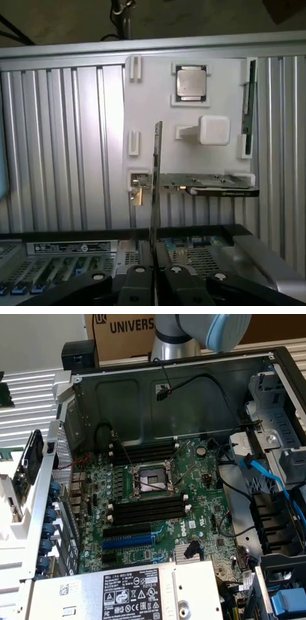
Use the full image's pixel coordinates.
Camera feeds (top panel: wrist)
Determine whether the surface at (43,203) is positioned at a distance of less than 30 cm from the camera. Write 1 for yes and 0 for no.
0

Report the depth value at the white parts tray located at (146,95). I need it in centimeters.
38.1 cm

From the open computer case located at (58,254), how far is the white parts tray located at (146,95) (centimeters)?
27.7 cm

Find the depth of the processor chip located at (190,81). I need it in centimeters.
36.9 cm

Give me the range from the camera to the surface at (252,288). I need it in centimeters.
9.4 cm

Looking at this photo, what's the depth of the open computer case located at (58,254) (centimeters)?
37.0 cm

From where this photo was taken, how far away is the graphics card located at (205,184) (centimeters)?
32.2 cm

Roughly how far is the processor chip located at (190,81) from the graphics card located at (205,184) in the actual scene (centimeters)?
15.2 cm

